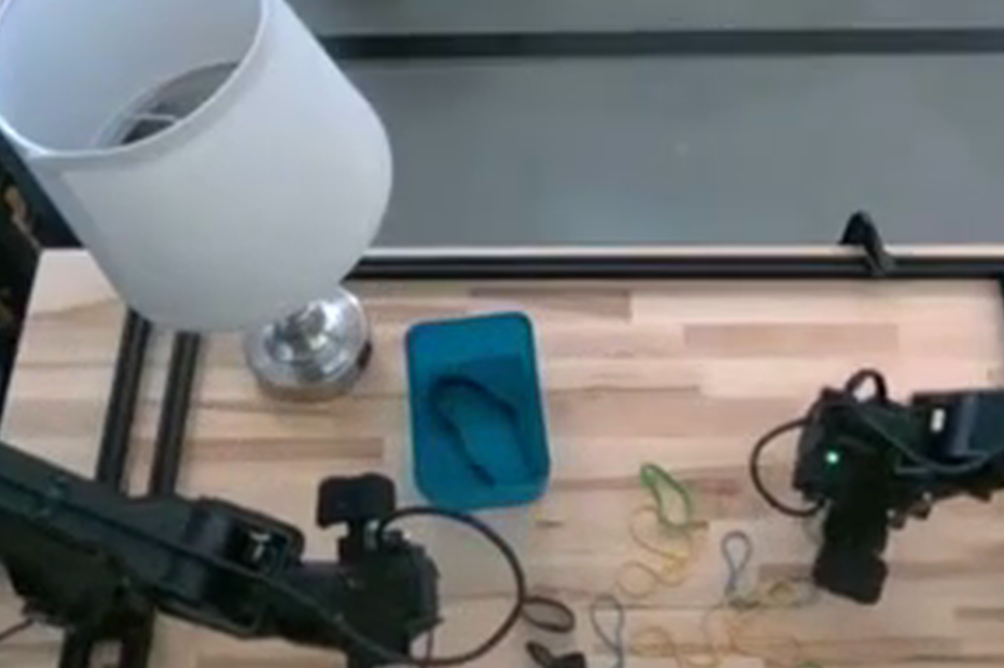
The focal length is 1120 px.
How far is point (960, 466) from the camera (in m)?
0.827
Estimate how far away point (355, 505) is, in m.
0.872
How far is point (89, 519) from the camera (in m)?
0.703
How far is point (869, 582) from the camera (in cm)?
96.3
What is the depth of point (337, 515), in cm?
88.1
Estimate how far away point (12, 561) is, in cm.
84.9
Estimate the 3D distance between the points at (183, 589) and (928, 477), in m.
0.539
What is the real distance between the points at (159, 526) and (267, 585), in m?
0.079
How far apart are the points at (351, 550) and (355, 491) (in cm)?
4.7
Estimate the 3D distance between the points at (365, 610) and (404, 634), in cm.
13.9
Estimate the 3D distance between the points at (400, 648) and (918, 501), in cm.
43.2
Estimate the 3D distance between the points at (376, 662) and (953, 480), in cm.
45.8
